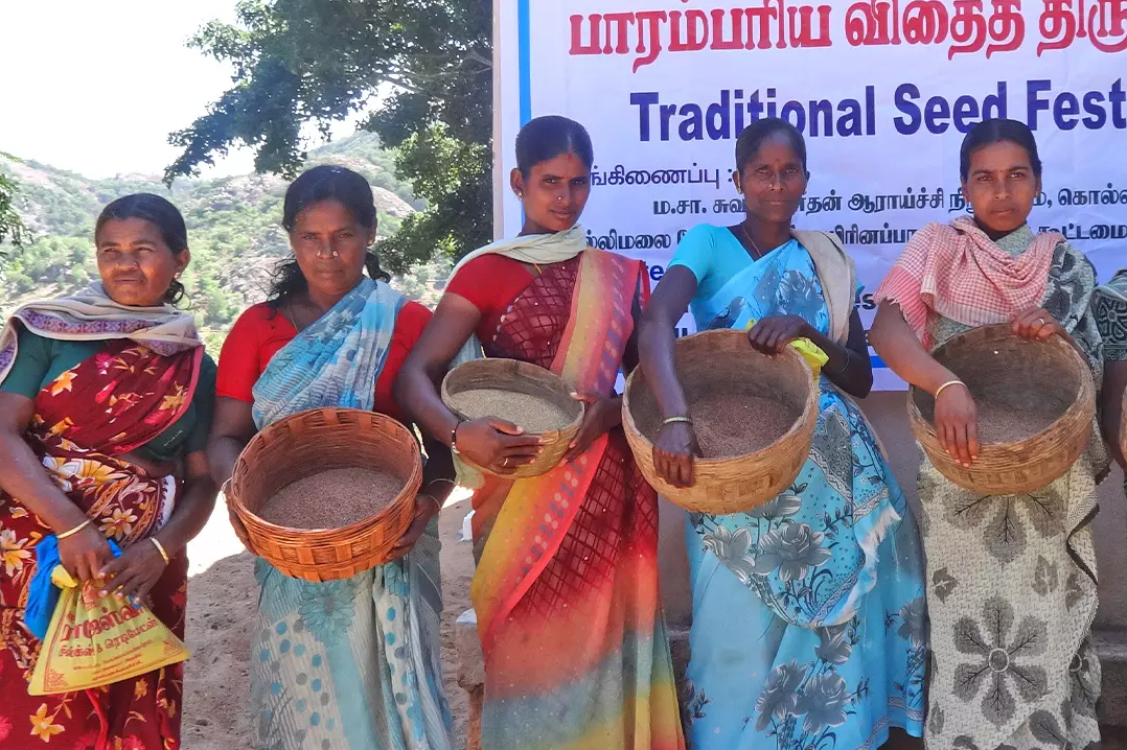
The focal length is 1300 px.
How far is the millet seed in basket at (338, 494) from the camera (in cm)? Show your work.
Edges: (267, 521), (399, 476)
Real size ≈ 30.0 cm
Size in the image = √((399 - 267)² + (521 - 476)²) = 139 px
Distance = focal length · real size / size in the image = 1300 · 30.0 / 139 = 280.6 cm
